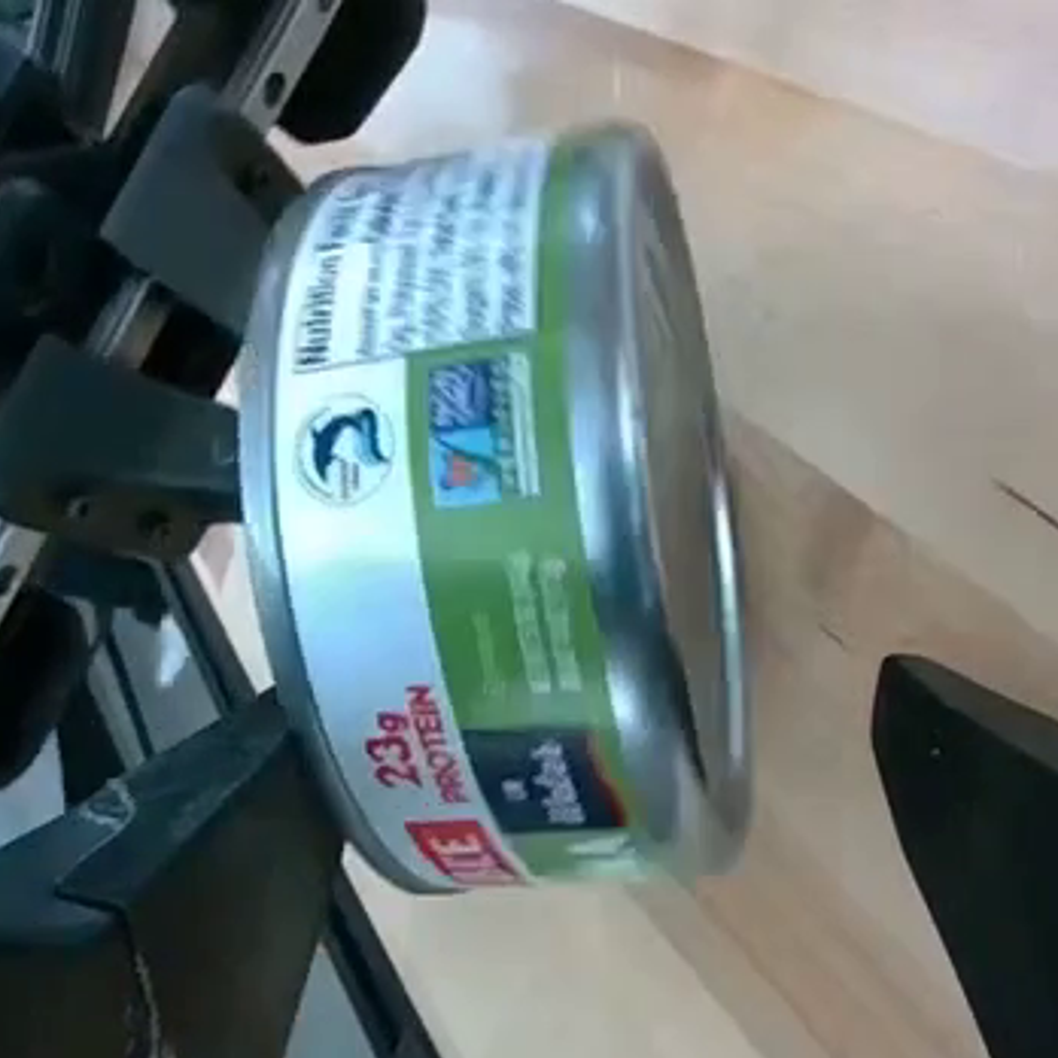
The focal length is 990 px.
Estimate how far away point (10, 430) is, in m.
0.147
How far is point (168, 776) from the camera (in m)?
0.075
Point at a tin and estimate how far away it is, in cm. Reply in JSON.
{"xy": [494, 551], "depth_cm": 7.6}
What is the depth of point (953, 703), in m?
0.091
